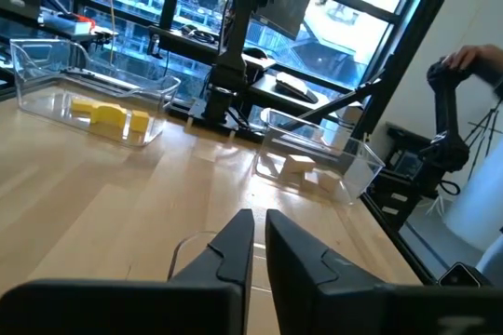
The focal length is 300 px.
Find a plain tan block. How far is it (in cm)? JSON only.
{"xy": [298, 163], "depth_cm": 61.9}
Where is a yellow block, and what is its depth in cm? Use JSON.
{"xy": [139, 121], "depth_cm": 58.2}
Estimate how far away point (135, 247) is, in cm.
32.5
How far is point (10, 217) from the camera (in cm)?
30.4
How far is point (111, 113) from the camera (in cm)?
56.8
